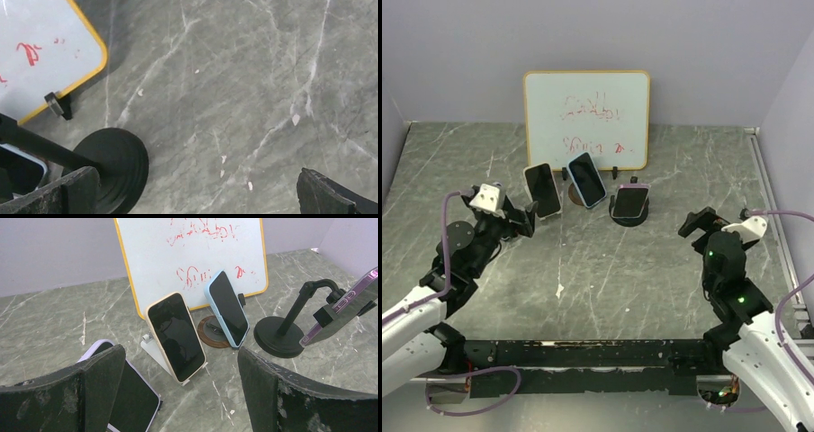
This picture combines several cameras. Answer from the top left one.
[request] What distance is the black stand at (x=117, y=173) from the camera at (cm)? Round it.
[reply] 37 cm
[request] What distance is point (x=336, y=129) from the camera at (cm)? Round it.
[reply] 30 cm
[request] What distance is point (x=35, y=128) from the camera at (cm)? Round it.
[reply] 49 cm
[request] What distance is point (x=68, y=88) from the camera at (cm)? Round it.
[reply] 45 cm
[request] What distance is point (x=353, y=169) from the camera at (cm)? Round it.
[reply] 27 cm
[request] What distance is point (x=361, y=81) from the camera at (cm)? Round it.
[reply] 31 cm
